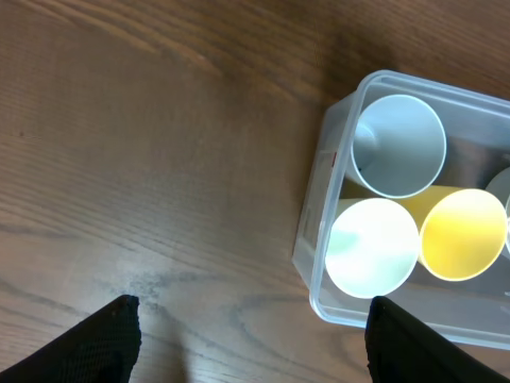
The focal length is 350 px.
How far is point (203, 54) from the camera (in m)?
0.32
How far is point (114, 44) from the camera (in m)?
0.30
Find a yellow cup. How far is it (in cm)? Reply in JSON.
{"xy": [459, 214], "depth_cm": 28.1}
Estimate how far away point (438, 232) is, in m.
0.29
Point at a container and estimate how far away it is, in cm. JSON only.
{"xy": [504, 133], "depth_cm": 31.1}
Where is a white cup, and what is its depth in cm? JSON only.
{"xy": [374, 243], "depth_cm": 26.6}
